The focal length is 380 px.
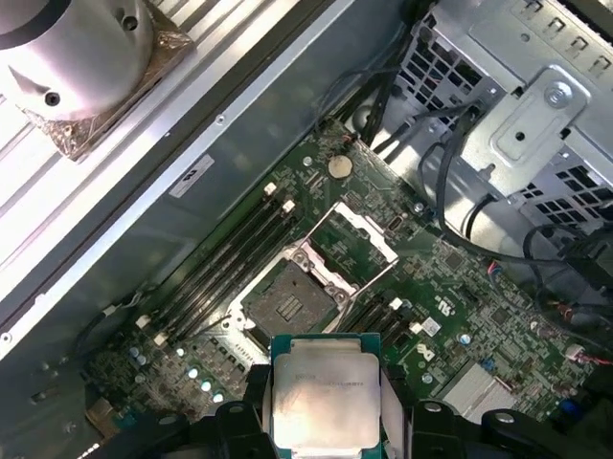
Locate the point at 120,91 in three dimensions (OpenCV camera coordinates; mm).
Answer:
(-164, -127, 336)

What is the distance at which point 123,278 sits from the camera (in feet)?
0.832

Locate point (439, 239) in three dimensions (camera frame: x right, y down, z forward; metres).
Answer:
(0.112, 0.005, 0.316)

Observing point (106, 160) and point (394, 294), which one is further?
point (106, 160)

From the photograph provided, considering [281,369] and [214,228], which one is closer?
[281,369]

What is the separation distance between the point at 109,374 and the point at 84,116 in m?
0.228

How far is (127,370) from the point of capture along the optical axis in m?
0.314

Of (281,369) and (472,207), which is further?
(472,207)

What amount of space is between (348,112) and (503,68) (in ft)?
0.429

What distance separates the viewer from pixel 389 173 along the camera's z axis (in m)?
0.321

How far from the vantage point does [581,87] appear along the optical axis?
9.45 inches

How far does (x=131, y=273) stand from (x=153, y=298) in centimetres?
6.4

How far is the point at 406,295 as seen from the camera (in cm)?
31.3

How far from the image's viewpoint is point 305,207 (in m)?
0.321

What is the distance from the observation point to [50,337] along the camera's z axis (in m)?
0.225

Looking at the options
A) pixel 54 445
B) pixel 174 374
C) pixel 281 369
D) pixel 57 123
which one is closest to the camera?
pixel 281 369

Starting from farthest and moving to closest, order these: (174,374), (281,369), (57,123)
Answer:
1. (57,123)
2. (174,374)
3. (281,369)

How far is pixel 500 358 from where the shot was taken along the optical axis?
30.8cm

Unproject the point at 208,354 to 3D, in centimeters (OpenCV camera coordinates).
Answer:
(-7.9, 9.9, 31.1)

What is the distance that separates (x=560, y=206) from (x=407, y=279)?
0.132m

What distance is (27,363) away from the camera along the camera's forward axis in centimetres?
22.7

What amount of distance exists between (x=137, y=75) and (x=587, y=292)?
1.381 feet

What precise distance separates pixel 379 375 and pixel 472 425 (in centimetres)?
4.8
